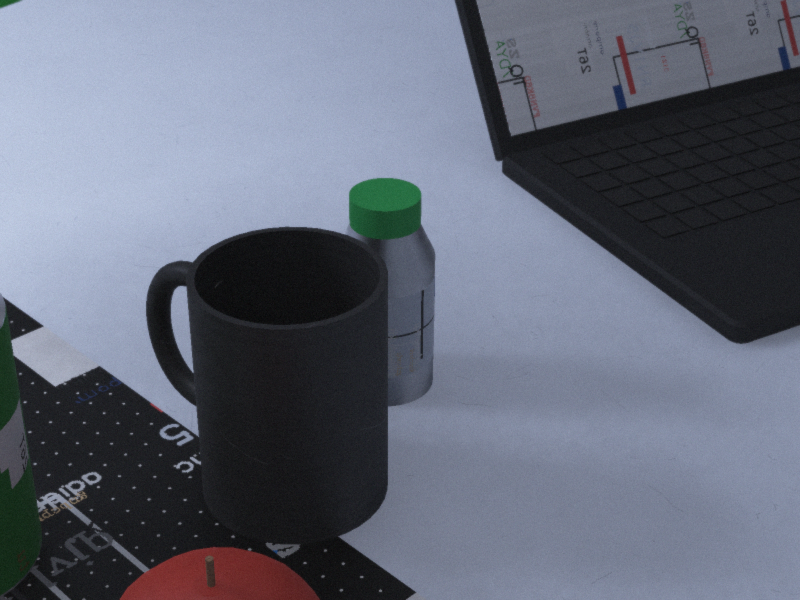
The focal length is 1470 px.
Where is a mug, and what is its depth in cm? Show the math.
Location: (283, 382)
Opposite edges: (267, 228), (267, 542)
Size in pixels = 542 − 228 = 314 px
Actual size ≈ 12.0 cm
Distance = focal length × actual size ÷ size in pixels = 1470 × 12.0 ÷ 314 = 56.2 cm
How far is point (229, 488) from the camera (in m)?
0.555
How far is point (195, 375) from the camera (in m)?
0.548
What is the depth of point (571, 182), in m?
0.794
